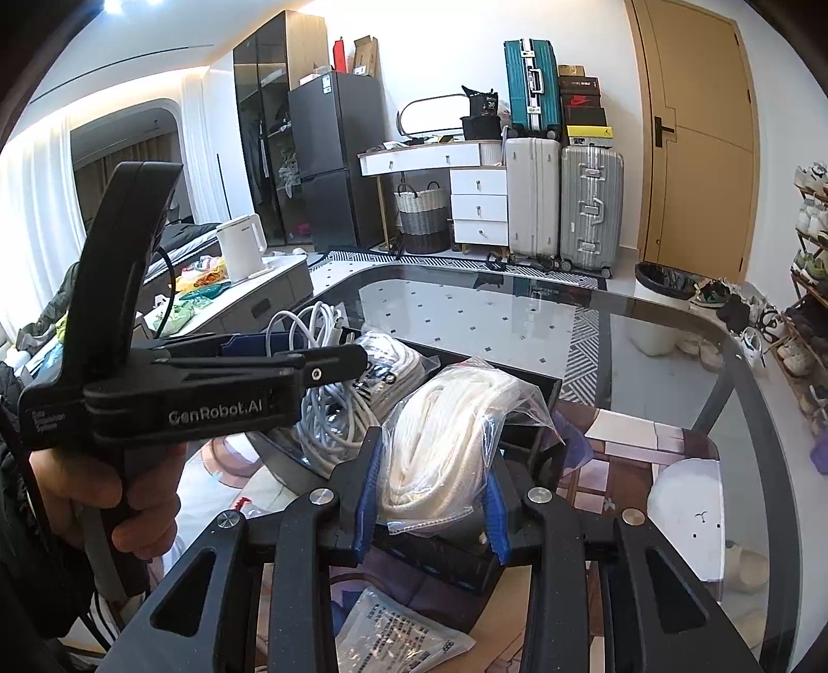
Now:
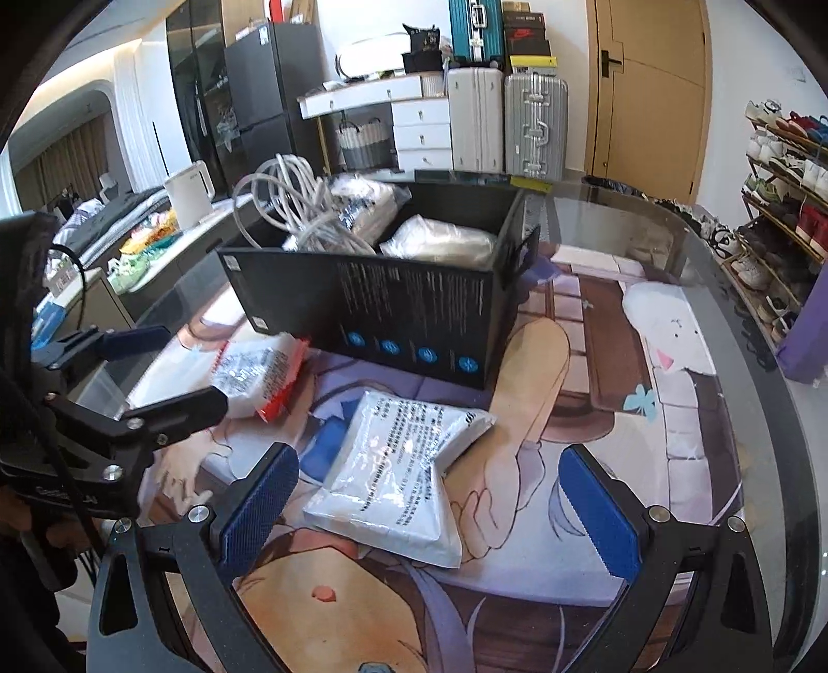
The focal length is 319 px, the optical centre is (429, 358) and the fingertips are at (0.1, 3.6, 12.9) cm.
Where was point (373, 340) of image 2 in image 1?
[382, 542]
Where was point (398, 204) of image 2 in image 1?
[426, 371]
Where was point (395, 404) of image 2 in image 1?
[387, 614]
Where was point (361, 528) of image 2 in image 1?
out of view
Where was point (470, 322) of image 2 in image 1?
[468, 573]
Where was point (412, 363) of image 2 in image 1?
[417, 566]
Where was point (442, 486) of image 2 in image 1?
out of view
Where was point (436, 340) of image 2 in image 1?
[438, 566]
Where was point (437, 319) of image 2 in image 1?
[438, 559]
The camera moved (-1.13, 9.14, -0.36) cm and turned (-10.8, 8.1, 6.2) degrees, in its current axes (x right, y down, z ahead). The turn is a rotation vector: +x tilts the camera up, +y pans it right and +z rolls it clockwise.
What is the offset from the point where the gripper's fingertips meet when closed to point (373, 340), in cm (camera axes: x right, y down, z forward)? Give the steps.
In image 1: (382, 542)
Lens distortion: too large to triangulate
Depth by eye ≈ 17.2 cm
Right of the camera = (x - centre x) · depth / focal length = (373 - 429) · 17.2 / 319 = -3.0 cm
Down from the camera = (y - centre y) · depth / focal length = (340 - 358) · 17.2 / 319 = -1.0 cm
Offset = (right, down, depth) - fingertips = (-3.0, -1.0, 17.2) - (0.1, 3.6, 12.9) = (-3.1, -4.6, 4.3) cm
Between the fingers? no
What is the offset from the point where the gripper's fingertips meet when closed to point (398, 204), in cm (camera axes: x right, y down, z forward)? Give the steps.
In image 1: (426, 371)
Lens distortion: too large to triangulate
Depth by eye ≈ 21.2 cm
Right of the camera ≈ -2.3 cm
Down from the camera ≈ -11.3 cm
Offset = (right, down, depth) - fingertips = (-2.3, -11.3, 21.2) - (0.1, 3.6, 12.9) = (-2.4, -14.9, 8.3) cm
Between the fingers? no
